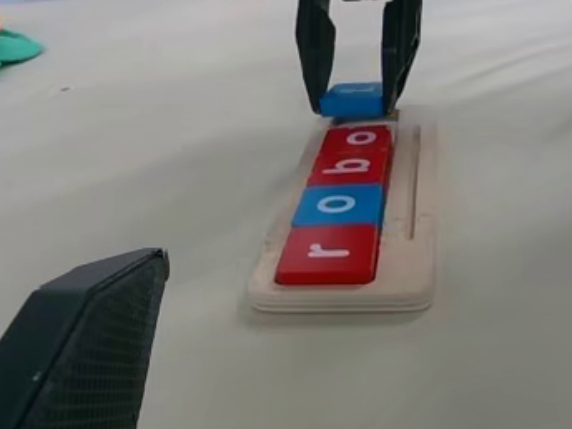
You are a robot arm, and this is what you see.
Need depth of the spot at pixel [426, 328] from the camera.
189 mm
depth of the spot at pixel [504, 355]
173 mm
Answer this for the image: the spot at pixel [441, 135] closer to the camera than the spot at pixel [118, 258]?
no
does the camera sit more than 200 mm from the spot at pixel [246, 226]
yes
